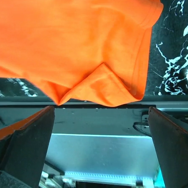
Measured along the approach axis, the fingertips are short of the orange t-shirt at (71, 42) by 14.7 cm.
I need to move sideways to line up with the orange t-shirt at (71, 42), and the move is 4.6 cm to the left.
